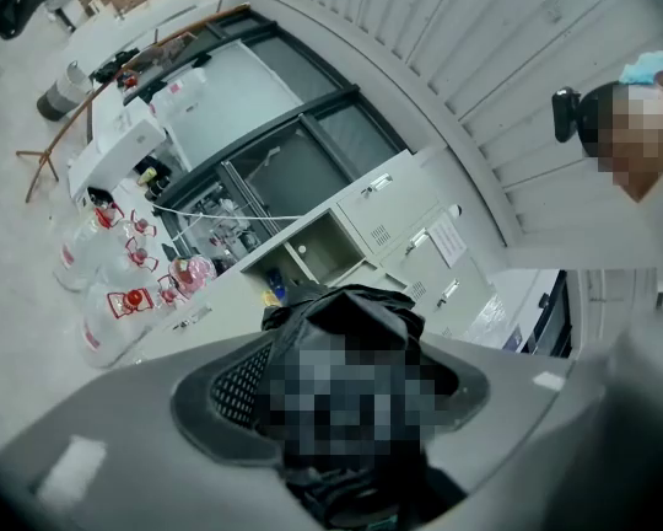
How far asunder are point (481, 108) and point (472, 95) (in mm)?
130

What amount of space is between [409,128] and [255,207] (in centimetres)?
147.9

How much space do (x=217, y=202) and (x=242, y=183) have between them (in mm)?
411

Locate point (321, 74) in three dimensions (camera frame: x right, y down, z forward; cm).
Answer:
(-11.3, -203.5, 138.7)

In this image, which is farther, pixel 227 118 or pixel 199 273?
pixel 227 118

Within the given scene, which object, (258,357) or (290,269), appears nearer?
(258,357)

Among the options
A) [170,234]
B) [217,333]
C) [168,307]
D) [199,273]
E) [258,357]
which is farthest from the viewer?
[170,234]

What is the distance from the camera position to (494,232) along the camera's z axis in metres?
1.343

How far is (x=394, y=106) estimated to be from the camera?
1.238 metres

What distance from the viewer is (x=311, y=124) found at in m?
1.272

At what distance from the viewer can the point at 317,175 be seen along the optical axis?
4.698 ft

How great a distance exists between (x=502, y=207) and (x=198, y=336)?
2213 mm

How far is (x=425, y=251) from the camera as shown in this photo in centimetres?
73.6

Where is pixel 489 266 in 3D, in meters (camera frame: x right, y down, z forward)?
(1.384, 0.039, 1.352)

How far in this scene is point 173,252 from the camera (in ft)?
3.779

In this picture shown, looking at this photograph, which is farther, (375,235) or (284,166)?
(284,166)

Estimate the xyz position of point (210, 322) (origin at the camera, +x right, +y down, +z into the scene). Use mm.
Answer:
(-446, 222, 614)

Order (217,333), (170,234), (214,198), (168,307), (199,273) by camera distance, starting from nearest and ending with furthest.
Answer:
(217,333)
(168,307)
(199,273)
(170,234)
(214,198)

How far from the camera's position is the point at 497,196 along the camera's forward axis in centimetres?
120.1

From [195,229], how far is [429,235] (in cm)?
201.4

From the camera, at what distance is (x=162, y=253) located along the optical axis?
1.013 metres

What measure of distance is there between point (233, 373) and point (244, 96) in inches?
84.54

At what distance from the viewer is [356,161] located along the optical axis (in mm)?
1513
